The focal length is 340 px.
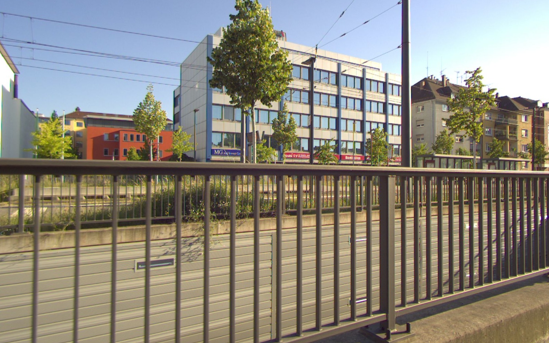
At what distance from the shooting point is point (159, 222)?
6.49 metres

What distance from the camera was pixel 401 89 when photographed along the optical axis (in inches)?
474

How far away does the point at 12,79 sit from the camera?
142 ft

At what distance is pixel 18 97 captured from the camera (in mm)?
41868

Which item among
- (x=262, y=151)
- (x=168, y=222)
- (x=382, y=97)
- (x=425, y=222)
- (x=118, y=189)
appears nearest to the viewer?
(x=168, y=222)

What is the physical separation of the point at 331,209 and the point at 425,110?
6339cm

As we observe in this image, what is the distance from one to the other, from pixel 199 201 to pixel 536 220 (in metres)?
5.51

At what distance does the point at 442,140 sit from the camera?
35975mm

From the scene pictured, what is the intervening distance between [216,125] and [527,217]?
134 feet

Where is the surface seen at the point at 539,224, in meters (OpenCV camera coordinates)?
(2.48, 0.48, 3.18)

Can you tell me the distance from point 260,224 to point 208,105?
36194mm

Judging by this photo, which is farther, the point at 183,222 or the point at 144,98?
the point at 144,98

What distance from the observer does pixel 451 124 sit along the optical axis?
1387 centimetres

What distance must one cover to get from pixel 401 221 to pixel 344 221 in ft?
7.14

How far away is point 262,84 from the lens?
845 cm

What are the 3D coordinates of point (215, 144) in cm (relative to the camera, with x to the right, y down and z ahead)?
(-737, -322, 4239)

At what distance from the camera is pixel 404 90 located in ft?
39.3

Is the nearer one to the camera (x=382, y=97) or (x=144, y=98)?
(x=144, y=98)

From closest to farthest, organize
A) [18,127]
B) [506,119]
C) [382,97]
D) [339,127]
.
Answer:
[18,127] < [339,127] < [382,97] < [506,119]

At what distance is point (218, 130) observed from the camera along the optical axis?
144ft

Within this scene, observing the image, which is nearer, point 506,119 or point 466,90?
point 466,90

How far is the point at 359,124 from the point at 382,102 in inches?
252

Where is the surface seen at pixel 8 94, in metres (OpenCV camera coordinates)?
(-31.76, -8.78, 40.46)
